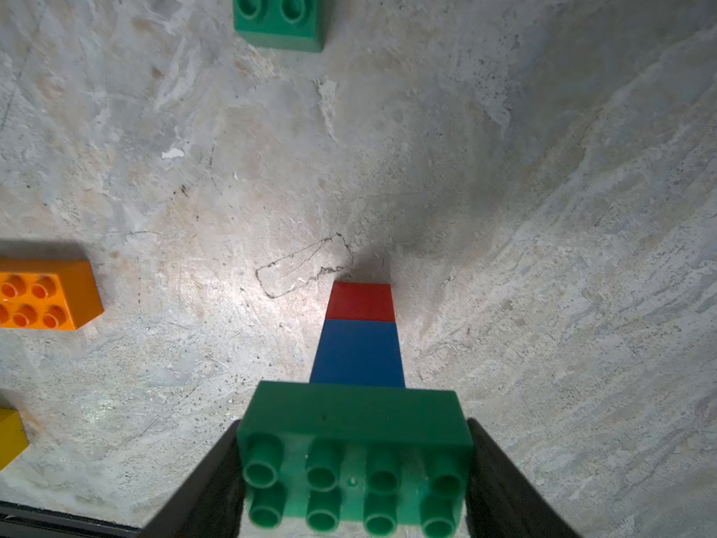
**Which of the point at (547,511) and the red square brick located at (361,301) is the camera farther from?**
the red square brick located at (361,301)

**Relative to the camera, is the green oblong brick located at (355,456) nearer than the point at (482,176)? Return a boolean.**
true

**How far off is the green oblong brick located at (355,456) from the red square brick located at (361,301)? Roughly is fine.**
0.08 metres

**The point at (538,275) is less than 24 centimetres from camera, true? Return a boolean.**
true

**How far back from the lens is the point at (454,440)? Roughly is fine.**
0.08 metres

